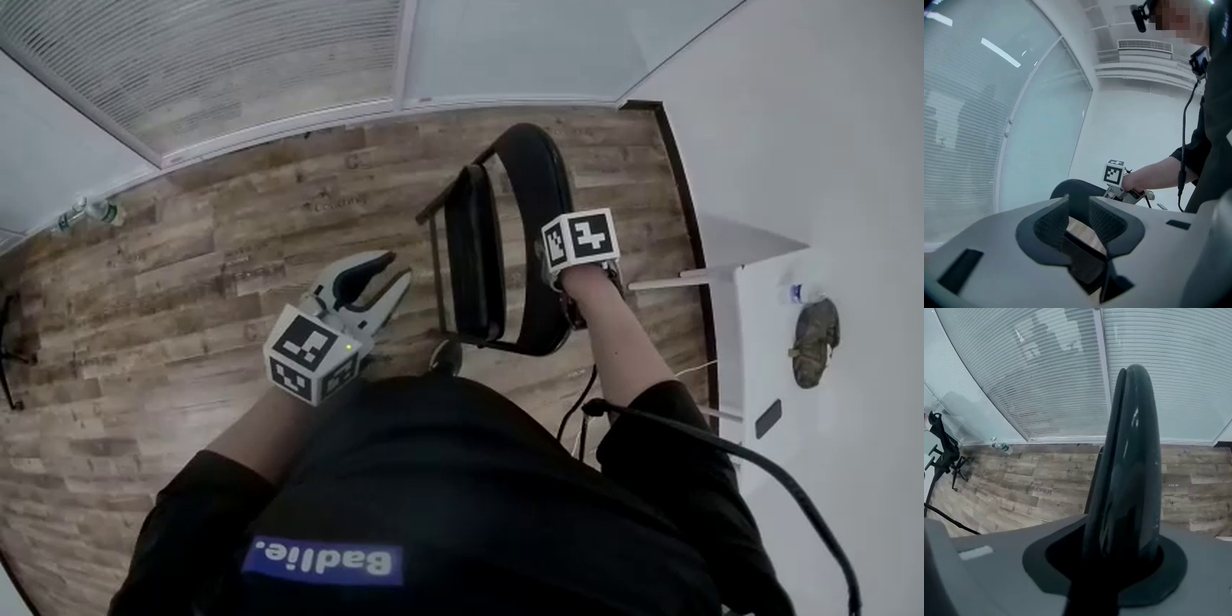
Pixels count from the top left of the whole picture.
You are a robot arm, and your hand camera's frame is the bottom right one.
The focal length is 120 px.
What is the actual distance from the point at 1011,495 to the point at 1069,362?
1.546m

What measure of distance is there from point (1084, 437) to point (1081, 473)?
434 millimetres

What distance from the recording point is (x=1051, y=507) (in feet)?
3.902

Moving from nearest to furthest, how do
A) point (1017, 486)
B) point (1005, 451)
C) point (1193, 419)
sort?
point (1193, 419) → point (1017, 486) → point (1005, 451)

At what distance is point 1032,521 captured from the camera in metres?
1.214

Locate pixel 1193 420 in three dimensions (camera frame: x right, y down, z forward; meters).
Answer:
(1.011, -0.379, 0.724)

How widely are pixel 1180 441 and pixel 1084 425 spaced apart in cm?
108.4

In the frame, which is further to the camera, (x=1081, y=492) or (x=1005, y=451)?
(x=1005, y=451)

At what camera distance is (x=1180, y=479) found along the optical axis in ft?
2.984

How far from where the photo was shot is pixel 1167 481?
963mm

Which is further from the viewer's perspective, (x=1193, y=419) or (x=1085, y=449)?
(x=1085, y=449)

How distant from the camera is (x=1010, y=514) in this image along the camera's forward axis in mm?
1368

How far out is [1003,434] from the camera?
1746mm

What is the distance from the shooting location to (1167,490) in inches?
36.40

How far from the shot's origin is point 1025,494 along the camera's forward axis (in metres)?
1.410

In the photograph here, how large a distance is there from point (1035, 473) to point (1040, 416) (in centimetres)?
66.0

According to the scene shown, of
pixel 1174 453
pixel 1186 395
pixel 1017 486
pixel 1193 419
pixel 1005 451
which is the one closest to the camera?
pixel 1186 395

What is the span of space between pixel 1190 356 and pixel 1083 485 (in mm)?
1299

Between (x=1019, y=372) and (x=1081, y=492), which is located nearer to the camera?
(x=1019, y=372)

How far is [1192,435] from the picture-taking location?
883 mm

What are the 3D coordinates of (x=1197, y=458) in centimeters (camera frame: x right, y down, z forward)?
(128.8, -2.0, 90.9)

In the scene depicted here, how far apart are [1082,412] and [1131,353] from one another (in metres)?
0.635

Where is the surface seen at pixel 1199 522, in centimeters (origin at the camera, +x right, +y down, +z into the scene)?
(104.8, 59.1, 67.2)
